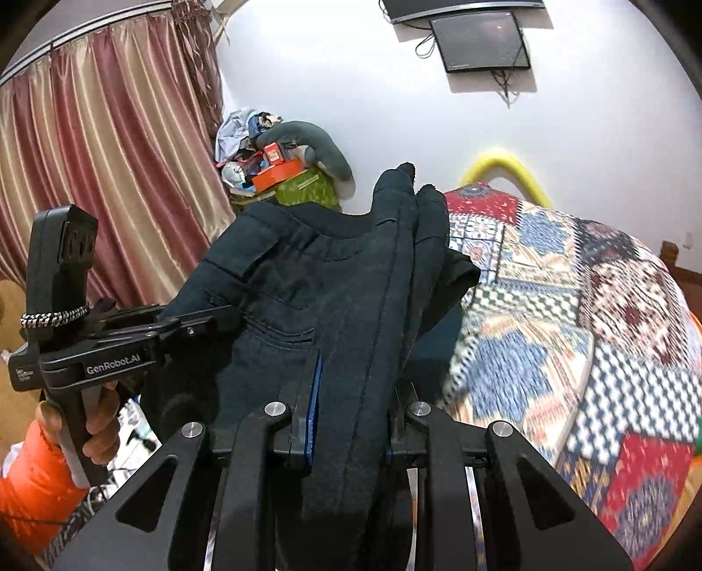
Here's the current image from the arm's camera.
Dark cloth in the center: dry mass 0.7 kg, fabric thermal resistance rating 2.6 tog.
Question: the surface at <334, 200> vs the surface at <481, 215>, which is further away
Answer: The surface at <334, 200>.

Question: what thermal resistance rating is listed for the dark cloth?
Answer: It's listed at 2.6 tog.

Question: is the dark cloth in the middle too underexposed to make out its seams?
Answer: No, its seams and folds are still visible.

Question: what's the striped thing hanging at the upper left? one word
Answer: Curtain

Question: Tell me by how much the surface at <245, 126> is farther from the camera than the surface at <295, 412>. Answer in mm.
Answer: Approximately 1443 mm.

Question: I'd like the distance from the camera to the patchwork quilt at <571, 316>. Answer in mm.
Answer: Approximately 306 mm.

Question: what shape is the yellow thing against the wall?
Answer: A curved arch

